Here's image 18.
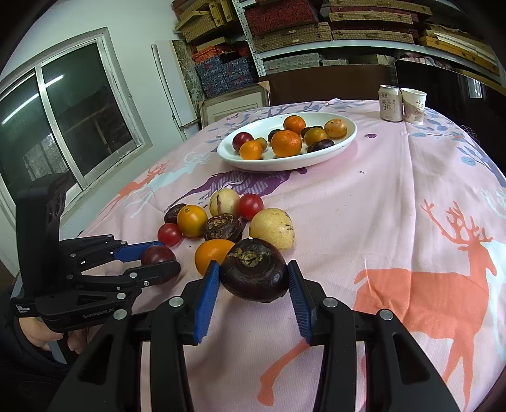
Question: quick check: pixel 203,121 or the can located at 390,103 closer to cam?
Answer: the can located at 390,103

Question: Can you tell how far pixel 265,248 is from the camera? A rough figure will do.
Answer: approx. 0.12 m

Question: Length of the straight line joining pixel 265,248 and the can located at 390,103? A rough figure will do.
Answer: approx. 0.47 m

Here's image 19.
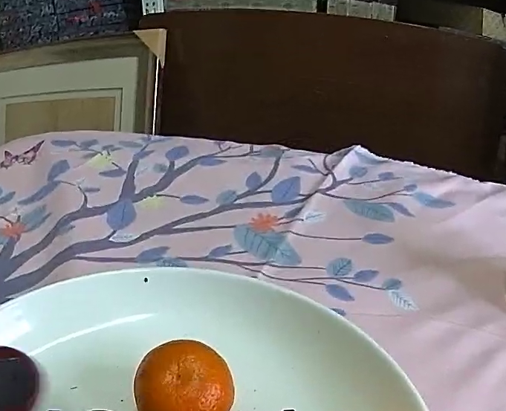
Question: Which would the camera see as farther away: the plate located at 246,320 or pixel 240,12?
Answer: pixel 240,12

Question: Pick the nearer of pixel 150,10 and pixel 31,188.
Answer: pixel 31,188

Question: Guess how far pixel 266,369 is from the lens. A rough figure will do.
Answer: approx. 0.23 m

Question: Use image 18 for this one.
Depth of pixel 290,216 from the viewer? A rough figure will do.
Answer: approx. 0.21 m

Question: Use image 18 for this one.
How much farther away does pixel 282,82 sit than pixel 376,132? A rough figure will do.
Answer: approx. 0.77 m

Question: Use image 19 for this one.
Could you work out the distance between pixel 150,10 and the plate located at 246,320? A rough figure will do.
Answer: approx. 1.08 m

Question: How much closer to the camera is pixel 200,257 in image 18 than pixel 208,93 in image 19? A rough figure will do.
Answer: 0.96 m

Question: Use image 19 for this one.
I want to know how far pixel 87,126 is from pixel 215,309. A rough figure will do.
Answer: approx. 1.03 m

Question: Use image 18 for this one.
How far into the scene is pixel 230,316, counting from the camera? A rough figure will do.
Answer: approx. 0.14 m

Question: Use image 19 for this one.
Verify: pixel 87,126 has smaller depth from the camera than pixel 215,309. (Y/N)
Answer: N

